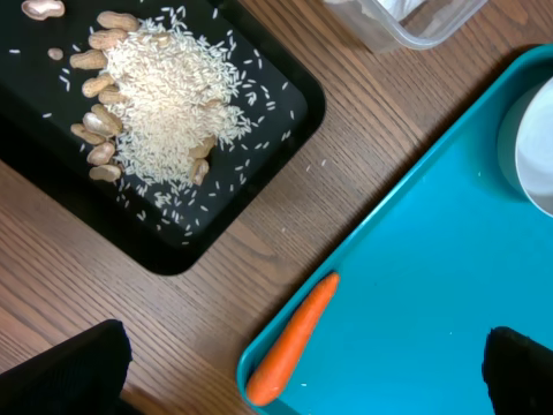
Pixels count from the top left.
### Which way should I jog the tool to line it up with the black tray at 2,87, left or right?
left

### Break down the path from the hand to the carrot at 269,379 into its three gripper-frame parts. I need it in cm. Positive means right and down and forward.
(-3, 20, 15)

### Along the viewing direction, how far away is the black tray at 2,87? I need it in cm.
28

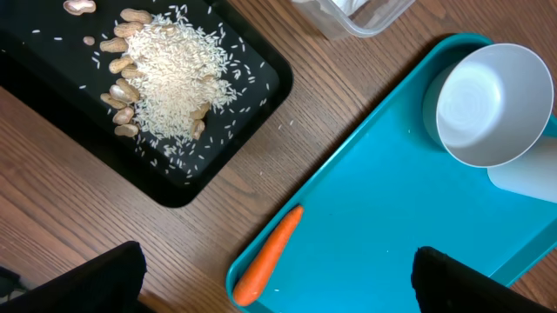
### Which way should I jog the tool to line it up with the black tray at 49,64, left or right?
left

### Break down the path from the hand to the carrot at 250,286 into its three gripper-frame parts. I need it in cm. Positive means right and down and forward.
(-3, 20, 15)

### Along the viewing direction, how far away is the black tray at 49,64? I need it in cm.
28

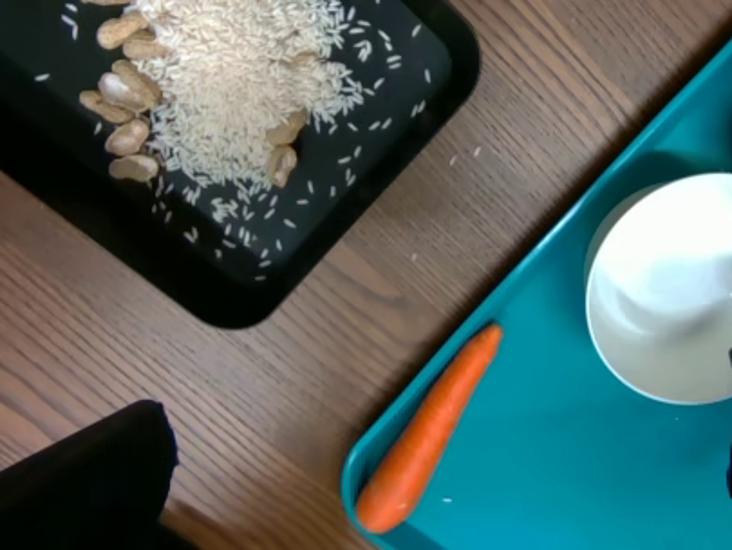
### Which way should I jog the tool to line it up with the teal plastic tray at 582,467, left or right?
right

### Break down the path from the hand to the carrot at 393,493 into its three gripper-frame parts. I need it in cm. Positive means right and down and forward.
(-3, 20, 15)

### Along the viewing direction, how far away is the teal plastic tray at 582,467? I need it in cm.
36

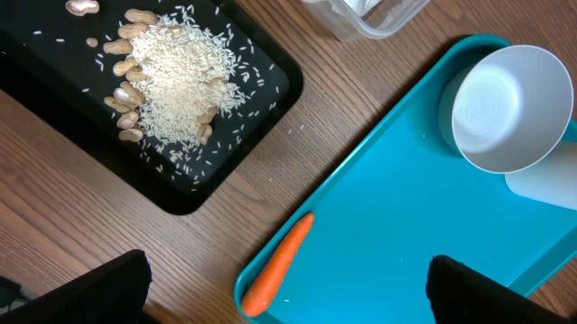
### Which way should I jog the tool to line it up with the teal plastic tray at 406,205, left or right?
right

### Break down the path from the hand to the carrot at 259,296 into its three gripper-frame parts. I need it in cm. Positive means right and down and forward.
(-3, 20, 15)

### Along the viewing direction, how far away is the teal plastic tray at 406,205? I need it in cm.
34

